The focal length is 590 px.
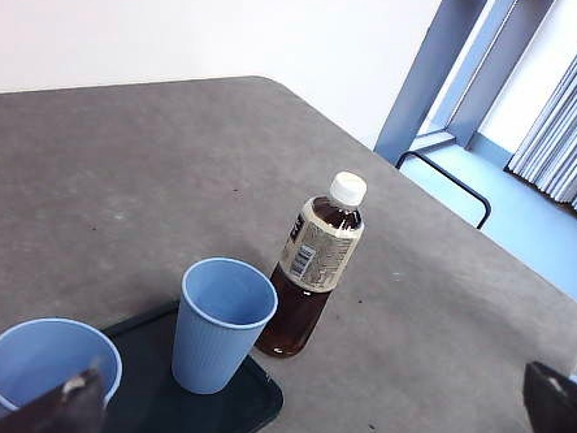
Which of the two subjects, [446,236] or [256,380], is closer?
[256,380]

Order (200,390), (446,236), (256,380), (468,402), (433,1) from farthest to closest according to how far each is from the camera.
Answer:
(433,1) > (446,236) > (468,402) > (256,380) > (200,390)

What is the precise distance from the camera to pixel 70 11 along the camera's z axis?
0.837m

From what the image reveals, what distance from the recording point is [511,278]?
94.2 centimetres

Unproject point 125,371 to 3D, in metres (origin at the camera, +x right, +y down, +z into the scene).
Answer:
(-0.149, 0.142, 0.544)

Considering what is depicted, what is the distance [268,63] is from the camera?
1245 millimetres

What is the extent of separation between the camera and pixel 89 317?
1.910 feet

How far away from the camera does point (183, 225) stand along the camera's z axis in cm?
75.2

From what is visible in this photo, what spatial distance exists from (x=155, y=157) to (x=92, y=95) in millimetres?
165

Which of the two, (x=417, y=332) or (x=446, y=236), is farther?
(x=446, y=236)

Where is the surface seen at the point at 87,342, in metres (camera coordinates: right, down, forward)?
(-0.145, 0.092, 0.432)

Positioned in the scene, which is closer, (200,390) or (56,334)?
(56,334)

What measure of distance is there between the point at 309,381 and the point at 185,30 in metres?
0.661

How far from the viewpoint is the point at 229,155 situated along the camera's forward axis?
3.050 ft

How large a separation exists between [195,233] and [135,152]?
0.173 meters

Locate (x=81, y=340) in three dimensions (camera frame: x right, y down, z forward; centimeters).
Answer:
(-15.0, 9.0, 43.3)

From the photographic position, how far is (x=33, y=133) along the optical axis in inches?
31.07

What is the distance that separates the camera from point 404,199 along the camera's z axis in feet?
3.378

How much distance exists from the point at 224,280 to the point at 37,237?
0.230 meters

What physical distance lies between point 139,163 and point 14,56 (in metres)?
0.212

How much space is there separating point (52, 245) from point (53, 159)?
162 mm

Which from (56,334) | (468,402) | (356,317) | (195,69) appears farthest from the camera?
(195,69)

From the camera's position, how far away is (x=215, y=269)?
544 mm
